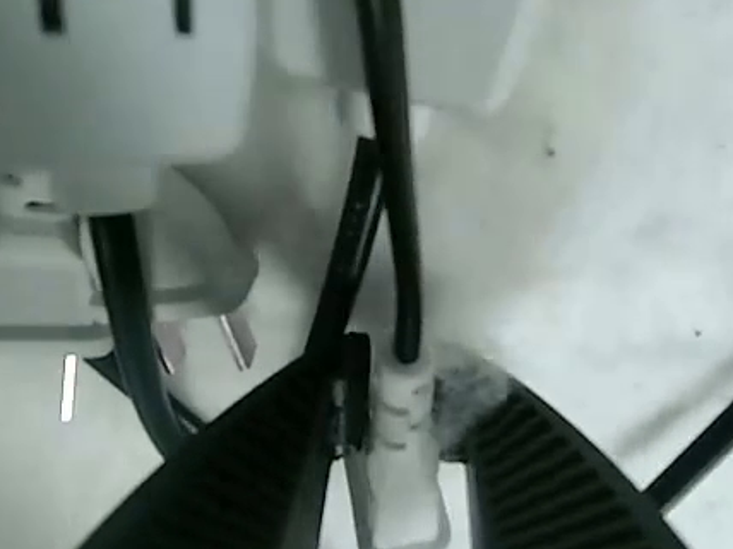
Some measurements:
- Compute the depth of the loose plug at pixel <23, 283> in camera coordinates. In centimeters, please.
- Maybe 11.7cm.
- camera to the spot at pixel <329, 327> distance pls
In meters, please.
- It's about 0.123m away.
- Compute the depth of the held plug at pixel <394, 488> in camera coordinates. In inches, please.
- About 4.7in from the camera.
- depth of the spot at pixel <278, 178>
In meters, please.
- Depth: 0.116m.
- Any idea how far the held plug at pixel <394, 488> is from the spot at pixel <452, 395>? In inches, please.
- My estimate is 0.7in.
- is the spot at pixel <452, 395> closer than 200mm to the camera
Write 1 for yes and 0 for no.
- 1
